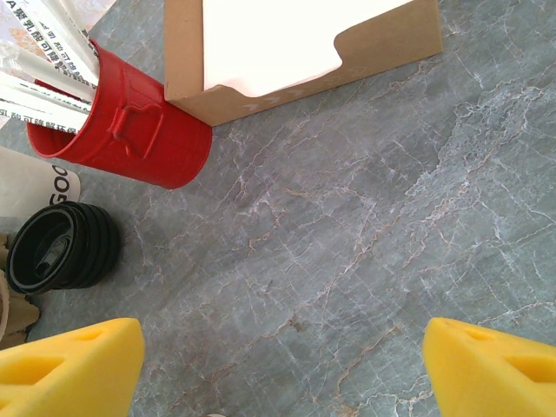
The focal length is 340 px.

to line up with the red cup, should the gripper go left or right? left
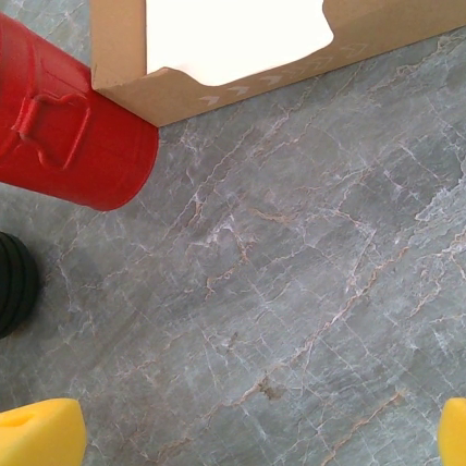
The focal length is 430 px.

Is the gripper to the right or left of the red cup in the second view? right
